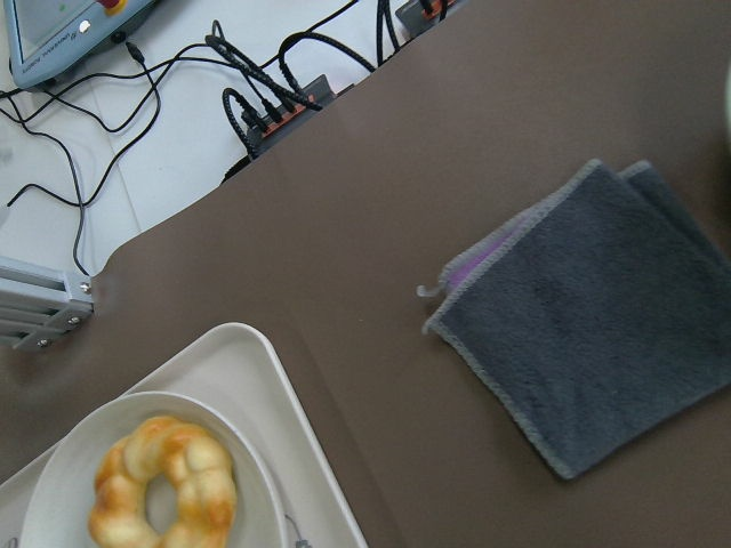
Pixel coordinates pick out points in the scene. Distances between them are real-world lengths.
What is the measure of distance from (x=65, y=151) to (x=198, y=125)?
0.559 feet

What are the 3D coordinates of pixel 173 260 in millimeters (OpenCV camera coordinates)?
(-142, -8, 386)

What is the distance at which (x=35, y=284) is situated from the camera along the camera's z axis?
0.371 metres

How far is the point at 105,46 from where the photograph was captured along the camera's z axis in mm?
619

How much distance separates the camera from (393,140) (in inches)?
13.45

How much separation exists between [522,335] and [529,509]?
0.088m

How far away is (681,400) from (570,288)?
7.2 centimetres

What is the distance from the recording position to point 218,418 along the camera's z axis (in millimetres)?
333

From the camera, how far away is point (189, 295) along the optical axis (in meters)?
0.376

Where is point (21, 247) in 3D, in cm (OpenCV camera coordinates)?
(-39.9, -2.9, 60.7)

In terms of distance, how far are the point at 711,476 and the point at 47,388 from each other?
0.438 meters

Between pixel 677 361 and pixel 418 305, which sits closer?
pixel 677 361

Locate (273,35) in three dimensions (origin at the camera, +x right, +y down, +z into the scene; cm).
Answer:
(-9.5, -24.0, 53.6)

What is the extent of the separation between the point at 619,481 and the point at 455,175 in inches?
7.34

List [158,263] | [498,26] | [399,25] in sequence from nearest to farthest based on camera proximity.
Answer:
[498,26], [158,263], [399,25]

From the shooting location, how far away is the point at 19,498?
39.7 centimetres

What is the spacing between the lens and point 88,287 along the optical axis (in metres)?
0.399

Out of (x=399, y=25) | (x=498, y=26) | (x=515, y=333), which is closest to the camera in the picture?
(x=515, y=333)

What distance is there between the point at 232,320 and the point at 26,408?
0.645 ft

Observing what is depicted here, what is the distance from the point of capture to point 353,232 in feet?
1.110

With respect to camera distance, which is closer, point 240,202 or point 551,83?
point 551,83

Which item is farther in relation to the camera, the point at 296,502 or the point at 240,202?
the point at 240,202

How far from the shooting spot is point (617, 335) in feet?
0.861
